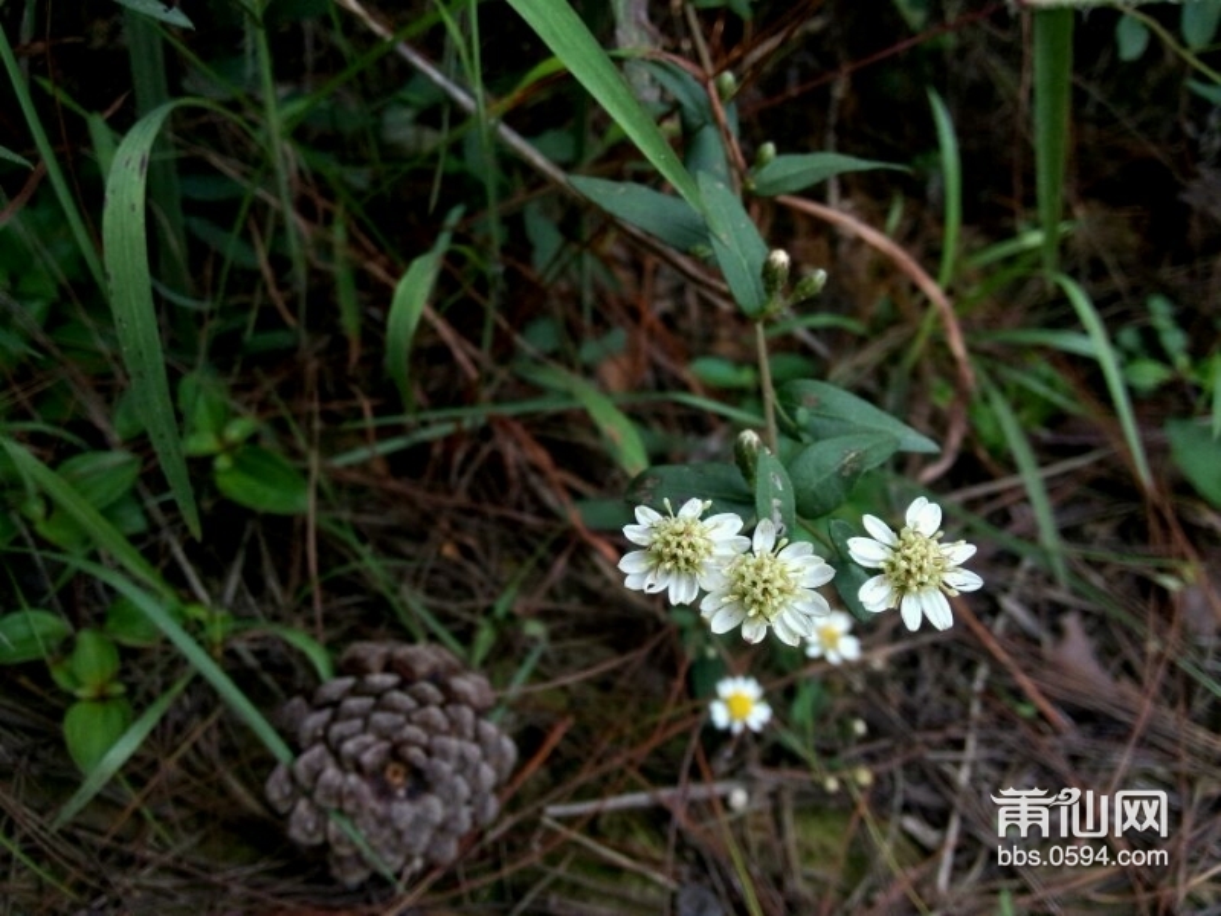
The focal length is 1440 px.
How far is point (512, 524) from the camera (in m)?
0.424
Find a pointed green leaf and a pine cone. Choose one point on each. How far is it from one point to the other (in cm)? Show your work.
Pointed green leaf: at (841, 416), depth ≈ 32.8 cm
Pine cone: at (391, 759), depth ≈ 35.7 cm
Gap in the image plane ≈ 13.6 cm
Depth gap = 35.7 - 32.8 = 2.9 cm
Total distance = sqrt(gap in the image plane^2 + depth gap^2) = sqrt(13.6^2 + 2.9^2) = 13.9 cm
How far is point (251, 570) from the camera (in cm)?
38.9
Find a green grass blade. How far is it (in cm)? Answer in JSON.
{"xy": [142, 304], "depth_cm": 30.8}
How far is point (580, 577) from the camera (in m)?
0.423
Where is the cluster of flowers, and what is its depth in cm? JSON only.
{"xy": [791, 582], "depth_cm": 29.1}
